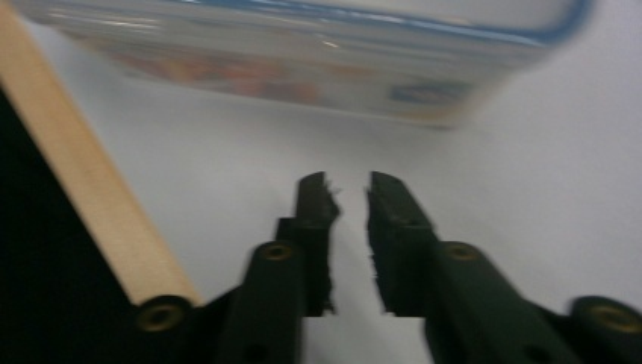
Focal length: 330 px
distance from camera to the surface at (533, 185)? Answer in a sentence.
The estimated depth of the surface at (533, 185) from the camera is 14.7 centimeters.

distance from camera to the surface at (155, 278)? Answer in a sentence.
The estimated depth of the surface at (155, 278) from the camera is 14.5 centimeters.

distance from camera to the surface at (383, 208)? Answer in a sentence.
The estimated depth of the surface at (383, 208) from the camera is 8.4 centimeters.

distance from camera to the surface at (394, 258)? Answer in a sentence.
The estimated depth of the surface at (394, 258) from the camera is 7.3 centimeters.

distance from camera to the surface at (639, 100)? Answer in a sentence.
The estimated depth of the surface at (639, 100) from the camera is 15.4 centimeters.

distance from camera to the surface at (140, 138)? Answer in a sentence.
The estimated depth of the surface at (140, 138) from the camera is 16.0 centimeters.

